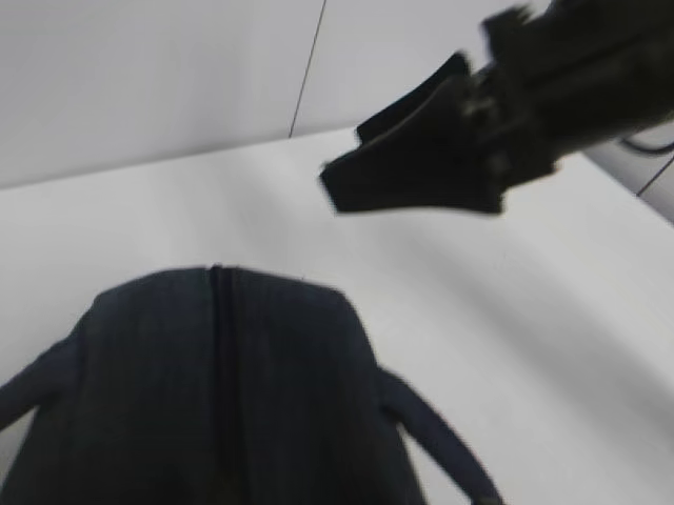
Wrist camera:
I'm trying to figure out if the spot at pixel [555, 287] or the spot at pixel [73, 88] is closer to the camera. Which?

The spot at pixel [73, 88]

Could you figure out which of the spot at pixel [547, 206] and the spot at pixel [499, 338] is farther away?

The spot at pixel [547, 206]

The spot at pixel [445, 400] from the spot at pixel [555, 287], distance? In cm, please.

Approx. 16.8cm

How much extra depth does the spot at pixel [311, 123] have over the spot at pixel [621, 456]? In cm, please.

Approx. 18.8cm

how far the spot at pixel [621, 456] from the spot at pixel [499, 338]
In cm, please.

Approx. 12.1cm

